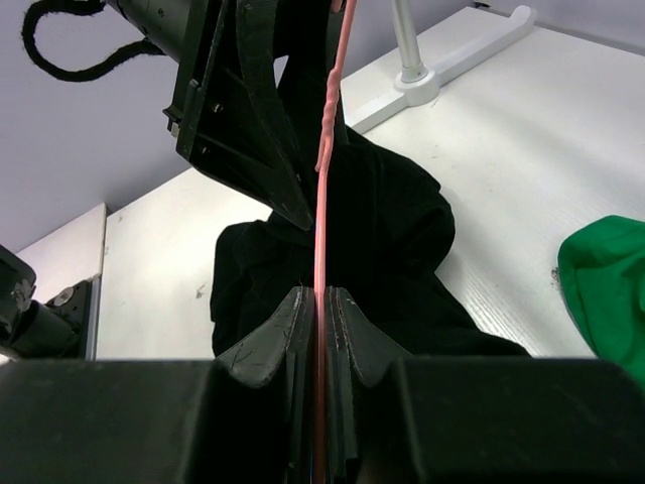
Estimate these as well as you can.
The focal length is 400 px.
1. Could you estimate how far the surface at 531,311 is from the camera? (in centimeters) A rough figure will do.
30 centimeters
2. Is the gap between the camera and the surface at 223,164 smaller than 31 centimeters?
Yes
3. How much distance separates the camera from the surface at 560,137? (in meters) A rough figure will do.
0.40 meters
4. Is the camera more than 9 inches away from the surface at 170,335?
Yes
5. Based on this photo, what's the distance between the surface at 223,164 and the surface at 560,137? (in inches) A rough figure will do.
14 inches
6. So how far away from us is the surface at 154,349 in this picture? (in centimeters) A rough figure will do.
42 centimeters
